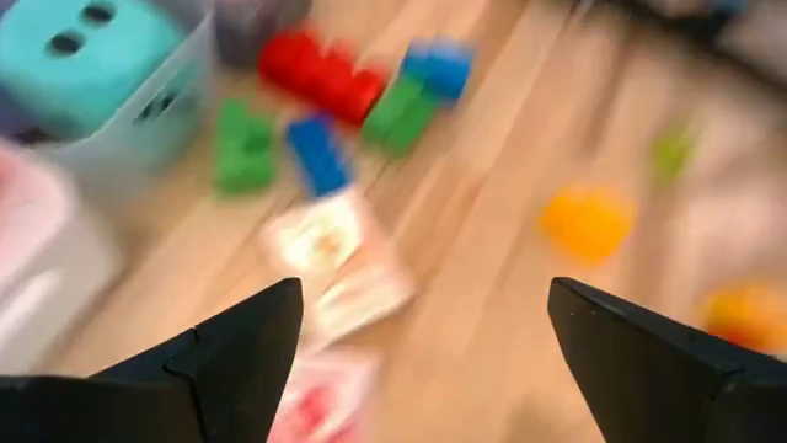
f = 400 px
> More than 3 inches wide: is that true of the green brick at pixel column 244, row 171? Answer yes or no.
no
